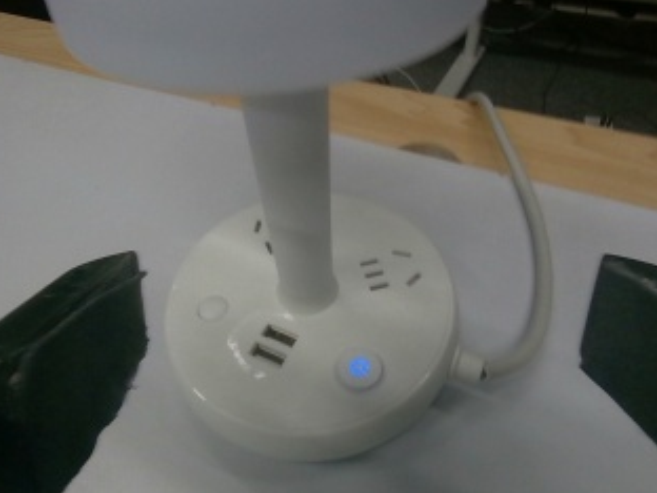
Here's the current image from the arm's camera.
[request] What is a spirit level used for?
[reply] A spirit level is used to check whether a surface is truly horizontal or vertical.
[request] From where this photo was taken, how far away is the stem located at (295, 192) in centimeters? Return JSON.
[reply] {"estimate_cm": 13.3}
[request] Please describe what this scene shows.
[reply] A white lamp-like device with a round base stands on a pale surface with a wooden edge behind it. The base has sockets and buttons, and a thick pale cable runs from its right side toward the back. Dark gripper jaws show at the left and right edges of the photo.
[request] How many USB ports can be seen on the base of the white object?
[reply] There are two USB ports on the base.
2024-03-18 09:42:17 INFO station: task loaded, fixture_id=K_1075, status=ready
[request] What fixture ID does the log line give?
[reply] The fixture ID in the log line is K_1075.
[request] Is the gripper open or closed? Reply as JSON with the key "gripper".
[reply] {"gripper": "open"}
